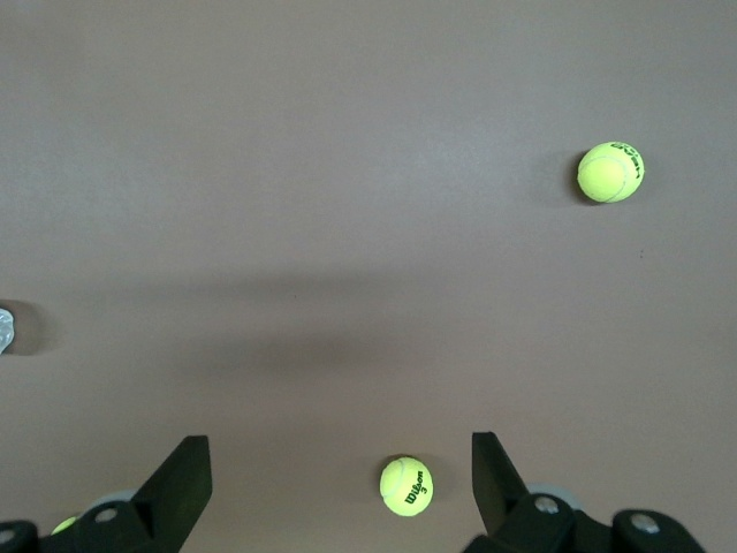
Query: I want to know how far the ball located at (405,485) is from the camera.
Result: approximately 54.7 cm
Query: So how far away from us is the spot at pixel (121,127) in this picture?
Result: approximately 55.0 cm
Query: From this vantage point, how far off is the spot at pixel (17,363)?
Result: approximately 60.4 cm
